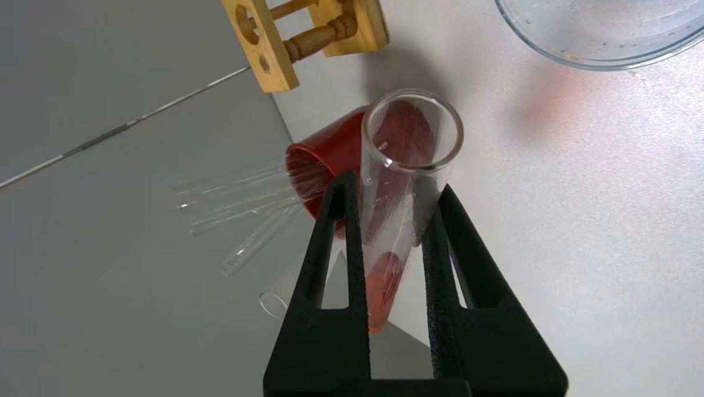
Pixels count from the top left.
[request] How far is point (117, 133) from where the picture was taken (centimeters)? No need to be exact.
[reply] About 39 centimeters from the camera.
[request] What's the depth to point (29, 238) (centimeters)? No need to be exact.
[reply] It's roughly 36 centimeters from the lens.
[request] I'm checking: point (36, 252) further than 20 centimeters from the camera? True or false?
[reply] True.
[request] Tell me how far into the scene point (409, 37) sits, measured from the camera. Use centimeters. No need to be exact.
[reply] Roughly 27 centimeters from the viewpoint.
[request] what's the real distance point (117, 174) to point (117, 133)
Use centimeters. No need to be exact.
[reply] Looks like 4 centimeters.
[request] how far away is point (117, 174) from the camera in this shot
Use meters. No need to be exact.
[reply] Its depth is about 0.39 meters.
